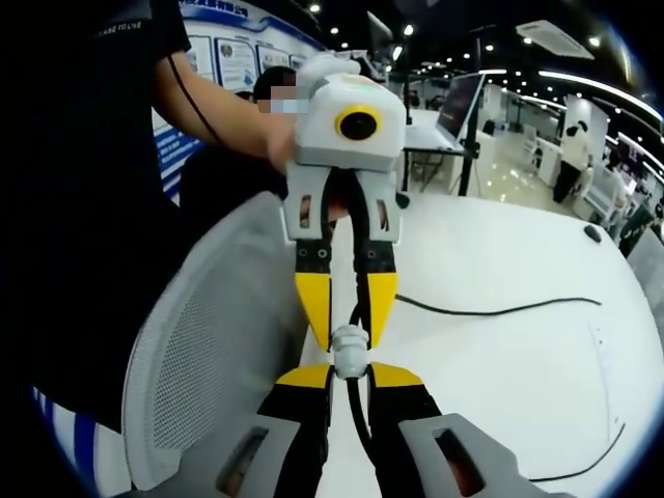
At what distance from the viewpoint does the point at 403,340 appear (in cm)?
28.7

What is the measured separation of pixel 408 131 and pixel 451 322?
25.87 inches

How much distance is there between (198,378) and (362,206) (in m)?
0.252

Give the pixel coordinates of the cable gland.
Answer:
[350,350]

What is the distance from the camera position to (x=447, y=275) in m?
0.365

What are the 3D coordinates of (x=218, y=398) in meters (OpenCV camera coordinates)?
(-0.148, 0.169, 0.193)

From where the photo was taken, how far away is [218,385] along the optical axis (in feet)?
0.666

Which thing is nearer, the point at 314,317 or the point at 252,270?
the point at 314,317

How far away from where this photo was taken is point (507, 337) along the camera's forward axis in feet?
0.844

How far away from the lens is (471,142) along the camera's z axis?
1.826 feet

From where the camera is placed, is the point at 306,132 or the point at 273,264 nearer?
the point at 306,132

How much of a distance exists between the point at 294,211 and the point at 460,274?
0.342 metres

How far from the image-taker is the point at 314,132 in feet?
0.393

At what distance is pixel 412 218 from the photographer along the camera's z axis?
0.502 m

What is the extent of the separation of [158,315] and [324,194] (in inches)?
8.49

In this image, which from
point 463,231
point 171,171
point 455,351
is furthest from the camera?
point 171,171

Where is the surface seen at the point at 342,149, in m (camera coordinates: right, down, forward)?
(0.001, -0.072, 0.133)

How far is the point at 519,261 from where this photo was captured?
0.369m
